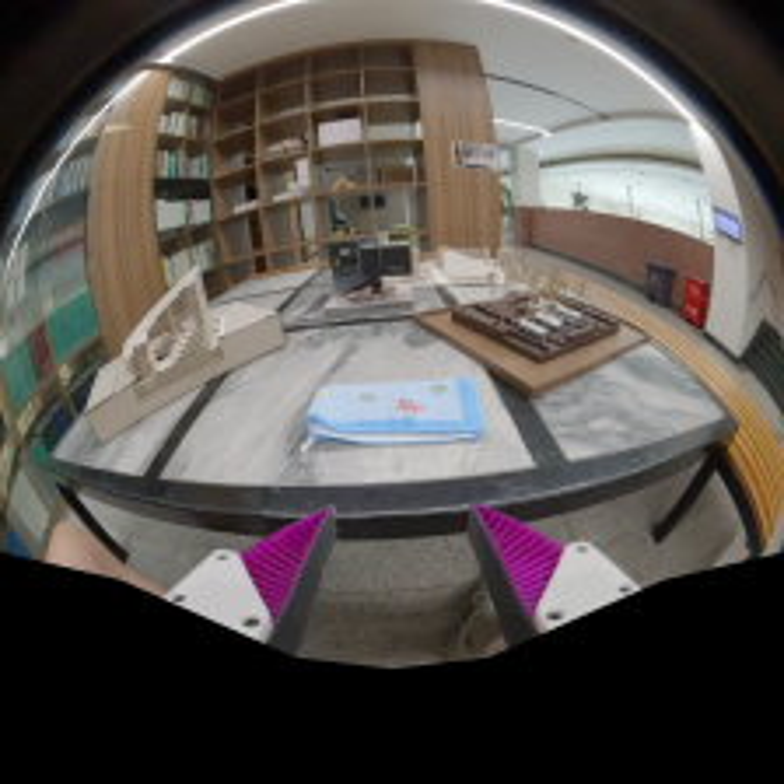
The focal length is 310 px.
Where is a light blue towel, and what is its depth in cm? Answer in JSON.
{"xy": [397, 411], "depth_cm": 44.5}
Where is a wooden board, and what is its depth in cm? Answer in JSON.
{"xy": [540, 376], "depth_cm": 51.5}
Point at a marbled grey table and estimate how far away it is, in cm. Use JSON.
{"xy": [264, 428], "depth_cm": 45.4}
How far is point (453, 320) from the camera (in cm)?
76.3
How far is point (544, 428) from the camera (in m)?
0.404
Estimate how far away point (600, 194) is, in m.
3.951
